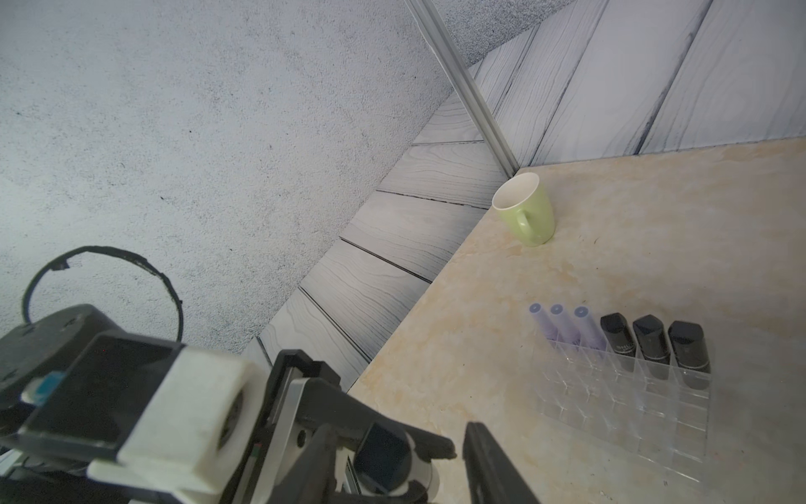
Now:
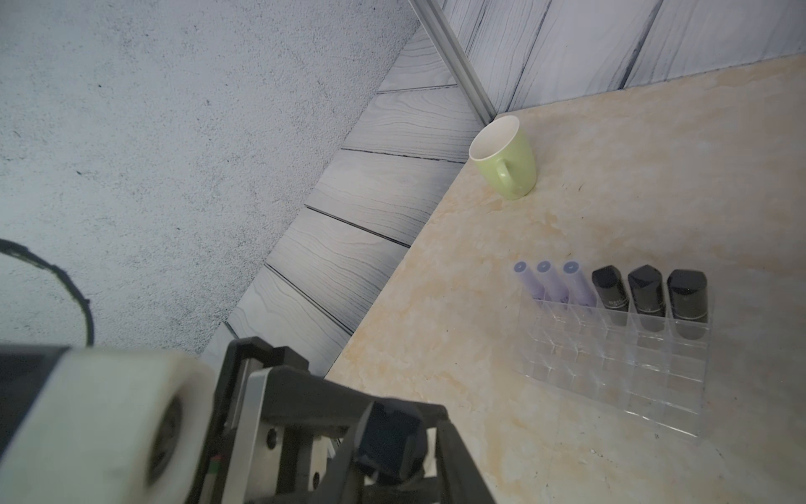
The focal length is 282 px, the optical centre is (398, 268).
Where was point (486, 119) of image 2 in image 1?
[509, 171]
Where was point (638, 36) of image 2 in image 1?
[649, 112]
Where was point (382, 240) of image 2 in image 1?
[406, 273]
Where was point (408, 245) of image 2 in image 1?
[430, 280]
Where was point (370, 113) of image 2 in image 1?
[404, 161]
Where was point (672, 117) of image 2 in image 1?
[682, 184]
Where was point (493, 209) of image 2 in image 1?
[513, 253]
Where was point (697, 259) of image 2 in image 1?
[705, 316]
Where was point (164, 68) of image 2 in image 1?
[241, 119]
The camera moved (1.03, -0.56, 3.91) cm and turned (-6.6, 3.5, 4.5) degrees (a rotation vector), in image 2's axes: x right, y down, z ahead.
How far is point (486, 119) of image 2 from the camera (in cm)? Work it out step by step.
Same point in image 1: (509, 171)
Lens distortion: small, but non-square pixels can throw off triangulation
Estimated depth ≈ 63.5 cm
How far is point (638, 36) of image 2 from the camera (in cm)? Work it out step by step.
Same point in image 1: (649, 112)
Lens distortion: small, but non-square pixels can throw off triangulation
Estimated depth ≈ 38.3 cm
